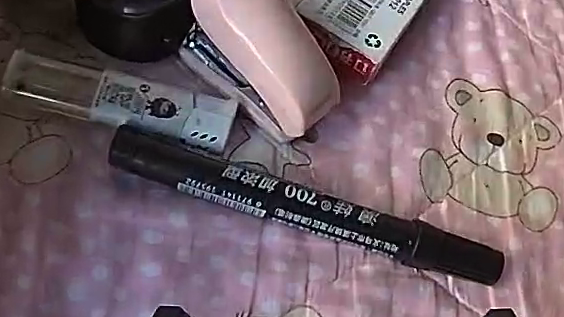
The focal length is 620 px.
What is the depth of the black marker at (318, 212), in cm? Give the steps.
Physical span ≈ 13.7 cm
Opposite edges: (111, 144), (502, 272)
Apparent span = √((502 - 111)² + (272 - 144)²) = 411 px
Distance from the camera = focal length × physical span / apparent span = 620 × 13.7 / 411 = 20.7 cm
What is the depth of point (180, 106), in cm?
19.9
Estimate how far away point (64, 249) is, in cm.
17.5
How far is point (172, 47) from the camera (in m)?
0.212
